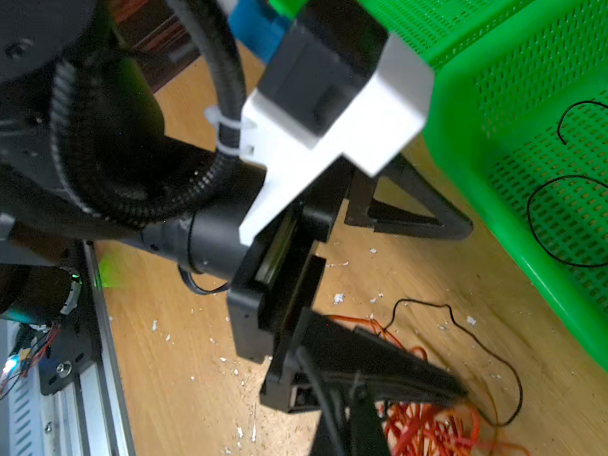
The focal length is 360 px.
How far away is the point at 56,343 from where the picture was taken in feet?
1.501

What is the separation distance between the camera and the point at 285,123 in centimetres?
10.8

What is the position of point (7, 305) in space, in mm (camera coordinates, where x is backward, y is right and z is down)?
(-412, -300, 71)

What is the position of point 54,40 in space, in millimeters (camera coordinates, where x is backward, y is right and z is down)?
(-111, -73, -53)

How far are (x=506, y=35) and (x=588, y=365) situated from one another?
0.781ft

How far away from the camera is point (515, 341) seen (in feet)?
0.870

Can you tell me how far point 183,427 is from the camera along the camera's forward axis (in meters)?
0.364

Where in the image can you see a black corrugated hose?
(204, 19)

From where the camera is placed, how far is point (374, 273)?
335mm

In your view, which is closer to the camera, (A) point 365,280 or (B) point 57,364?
(A) point 365,280

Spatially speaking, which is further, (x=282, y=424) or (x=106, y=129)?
(x=282, y=424)

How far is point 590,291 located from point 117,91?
31.7cm

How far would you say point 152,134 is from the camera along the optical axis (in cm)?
15.6

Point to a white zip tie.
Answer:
(229, 150)

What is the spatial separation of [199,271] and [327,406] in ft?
0.397

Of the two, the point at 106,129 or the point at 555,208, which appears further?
the point at 555,208

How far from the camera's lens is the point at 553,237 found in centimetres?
27.2

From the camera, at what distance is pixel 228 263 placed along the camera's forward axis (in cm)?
17.3

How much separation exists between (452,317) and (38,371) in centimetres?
46.2
